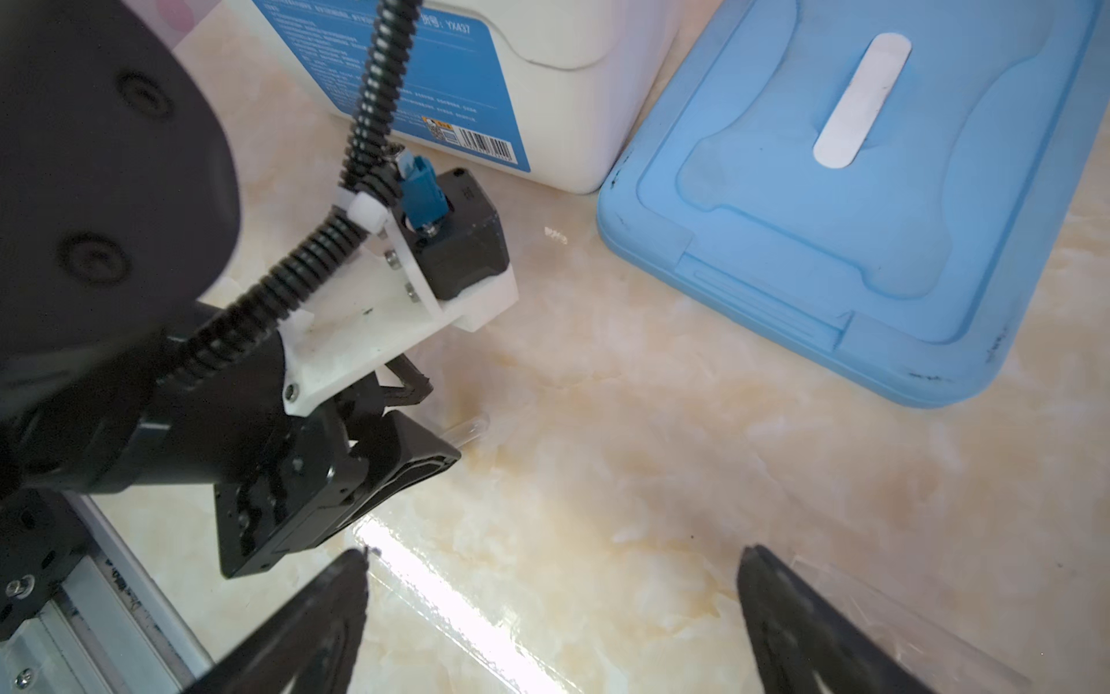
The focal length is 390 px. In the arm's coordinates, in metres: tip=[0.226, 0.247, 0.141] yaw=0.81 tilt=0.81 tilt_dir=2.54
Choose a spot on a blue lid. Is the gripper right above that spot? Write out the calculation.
Blue lid: at (876, 264)
Spot straight below the gripper: (586, 525)
Error right in the image ≈ 0.174 m
Error up in the image ≈ 0.132 m
Image right, in the arm's axes = (cos(yaw), sin(yaw)) = (cos(0.81), sin(0.81)) = (0.689, 0.724)
Image up, in the arm's axes = (-sin(yaw), cos(yaw)) = (-0.724, 0.689)
Move = error right * image right + error up * image up = 0.174 * (0.689, 0.724) + 0.132 * (-0.724, 0.689) = (0.024, 0.217) m
New position = tip + move = (0.226, 0.247) + (0.024, 0.217) = (0.250, 0.464) m
Length of the move = sqrt(0.024^2 + 0.217^2) = 0.218 m
Lined up (within 0.02 m)? 0.218 >= 0.02, so no
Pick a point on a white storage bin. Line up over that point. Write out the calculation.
White storage bin: at (529, 78)
Spot straight below the gripper: (586, 525)
Error right in the image ≈ -0.015 m
Error up in the image ≈ 0.205 m
Image right, in the arm's axes = (cos(yaw), sin(yaw)) = (cos(0.81), sin(0.81)) = (0.689, 0.724)
Image up, in the arm's axes = (-sin(yaw), cos(yaw)) = (-0.724, 0.689)
Move = error right * image right + error up * image up = -0.015 * (0.689, 0.724) + 0.205 * (-0.724, 0.689) = (-0.159, 0.130) m
New position = tip + move = (0.226, 0.247) + (-0.159, 0.130) = (0.067, 0.377) m
Length of the move = sqrt((-0.159)^2 + 0.130^2) = 0.205 m
Lined up before moving (within 0.02 m)? 0.205 >= 0.02, so no
